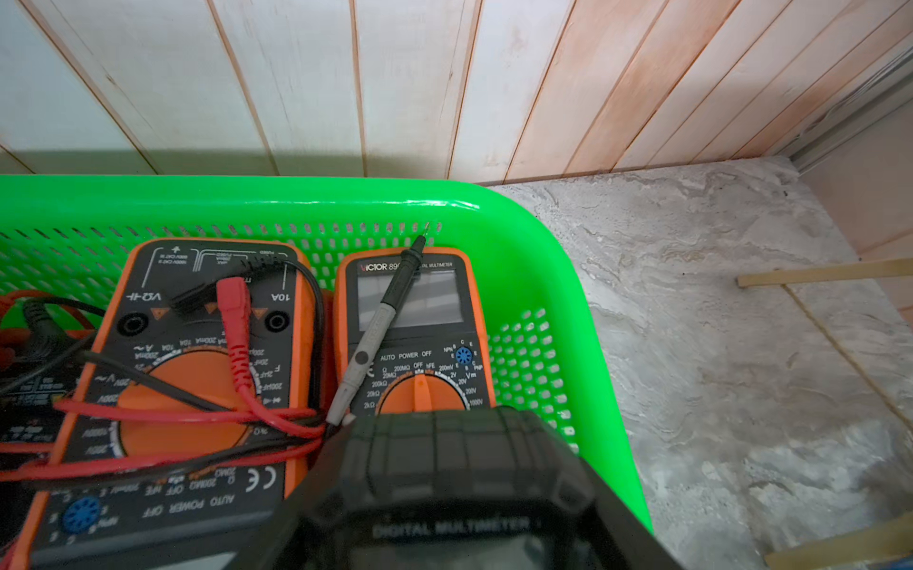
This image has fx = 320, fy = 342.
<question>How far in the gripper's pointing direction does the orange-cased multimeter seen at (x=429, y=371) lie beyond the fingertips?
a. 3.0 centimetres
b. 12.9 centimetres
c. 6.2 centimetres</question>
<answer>c</answer>
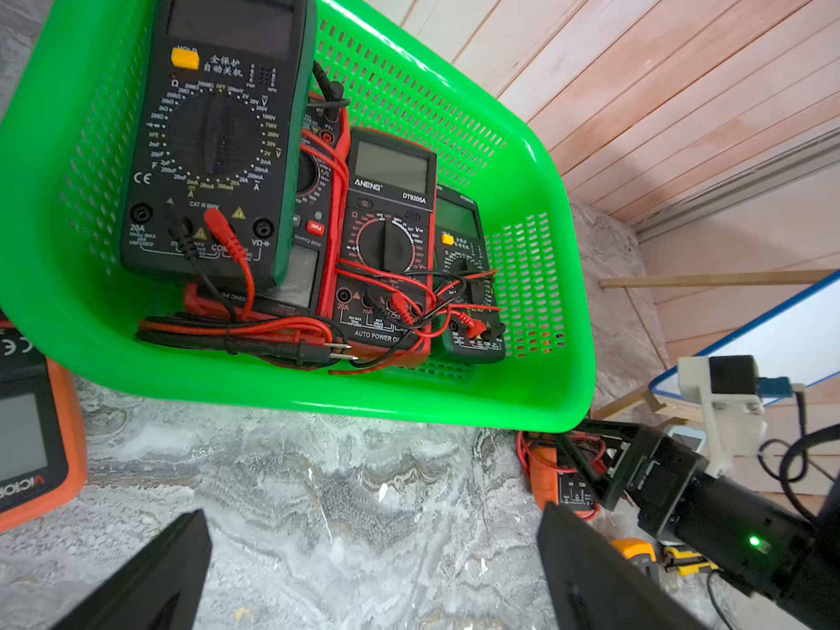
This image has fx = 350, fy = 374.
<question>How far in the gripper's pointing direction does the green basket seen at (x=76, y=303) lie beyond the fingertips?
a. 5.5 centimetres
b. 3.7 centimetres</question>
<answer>a</answer>
